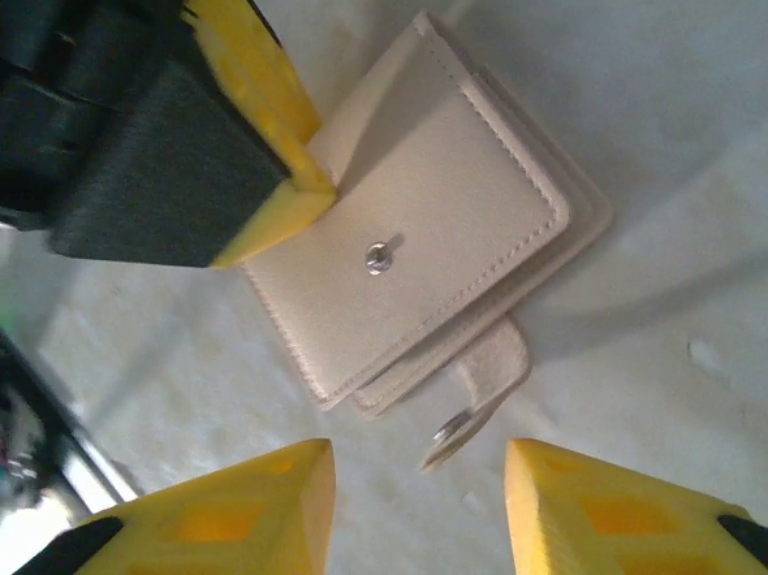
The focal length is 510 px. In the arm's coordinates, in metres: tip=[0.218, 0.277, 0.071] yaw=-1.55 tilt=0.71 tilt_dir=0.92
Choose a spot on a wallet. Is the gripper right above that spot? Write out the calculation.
Wallet: at (464, 207)
Where the gripper would land: (539, 390)
Gap right in the picture ≈ -0.015 m
Gap up in the picture ≈ 0.051 m
Picture right, in the arm's axes = (cos(yaw), sin(yaw)) = (cos(-1.55), sin(-1.55)) = (0.021, -1.000)
Picture up, in the arm's axes = (-sin(yaw), cos(yaw)) = (1.000, 0.021)
Move = gap right * picture right + gap up * picture up = -0.015 * (0.021, -1.000) + 0.051 * (1.000, 0.021) = (0.051, 0.016) m
Target = tip + move = (0.218, 0.277) + (0.051, 0.016) = (0.269, 0.293) m
Distance to move = sqrt(0.051^2 + 0.016^2) = 0.053 m
Lined up (within 0.02 m)? 0.053 >= 0.02, so no
